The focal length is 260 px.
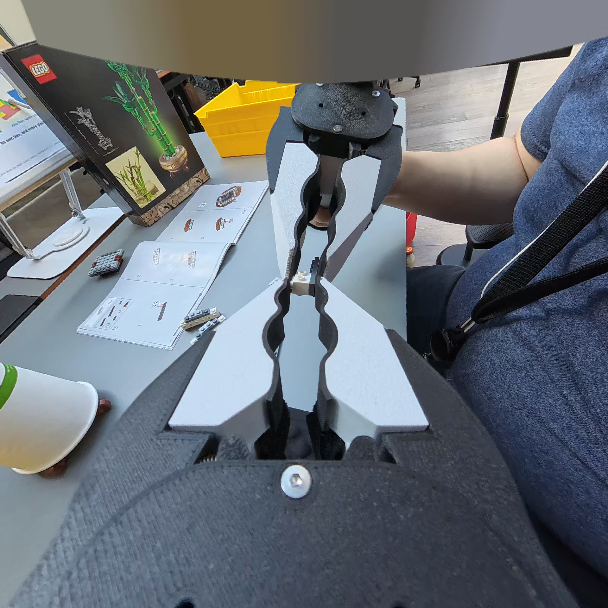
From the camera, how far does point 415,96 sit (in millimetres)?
2602

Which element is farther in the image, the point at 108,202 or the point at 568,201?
the point at 108,202

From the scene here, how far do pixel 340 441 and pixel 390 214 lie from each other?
0.317 metres

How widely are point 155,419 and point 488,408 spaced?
230mm

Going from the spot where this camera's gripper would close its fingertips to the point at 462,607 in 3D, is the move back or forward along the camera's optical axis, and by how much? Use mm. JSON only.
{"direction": "back", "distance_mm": 116}

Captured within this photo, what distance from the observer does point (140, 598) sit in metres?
0.038

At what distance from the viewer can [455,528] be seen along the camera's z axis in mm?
44

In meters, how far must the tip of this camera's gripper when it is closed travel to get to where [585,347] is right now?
0.168

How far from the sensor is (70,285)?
44.5 cm

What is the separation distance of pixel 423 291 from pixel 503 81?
10.644 feet

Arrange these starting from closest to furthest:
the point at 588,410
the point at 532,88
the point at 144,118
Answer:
the point at 588,410, the point at 144,118, the point at 532,88

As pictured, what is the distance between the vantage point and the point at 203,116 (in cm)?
59.5

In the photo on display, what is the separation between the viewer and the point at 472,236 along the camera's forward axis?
0.400 m

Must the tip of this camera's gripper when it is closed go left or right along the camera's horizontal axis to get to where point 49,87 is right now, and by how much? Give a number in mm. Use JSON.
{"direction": "left", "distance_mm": 352}

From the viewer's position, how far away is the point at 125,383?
11.64 inches

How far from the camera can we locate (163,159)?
19.69 inches

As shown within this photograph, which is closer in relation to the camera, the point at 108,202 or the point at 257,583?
the point at 257,583

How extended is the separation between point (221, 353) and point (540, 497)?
0.238 meters

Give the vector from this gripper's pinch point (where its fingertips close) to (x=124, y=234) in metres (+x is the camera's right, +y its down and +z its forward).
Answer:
(-0.365, -0.127, 0.367)

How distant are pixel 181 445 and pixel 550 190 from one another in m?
0.276

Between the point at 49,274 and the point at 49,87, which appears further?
the point at 49,274

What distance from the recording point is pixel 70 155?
45.8 cm

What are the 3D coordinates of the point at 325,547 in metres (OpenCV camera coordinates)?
(0.004, 0.040, 0.042)

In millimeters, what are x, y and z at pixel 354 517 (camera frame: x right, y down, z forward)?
(9, 38, 45)

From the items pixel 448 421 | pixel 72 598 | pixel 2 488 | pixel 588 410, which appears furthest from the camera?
pixel 2 488

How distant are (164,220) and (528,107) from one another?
110.30 inches

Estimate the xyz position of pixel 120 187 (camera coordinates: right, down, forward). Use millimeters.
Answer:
(-327, -208, 455)
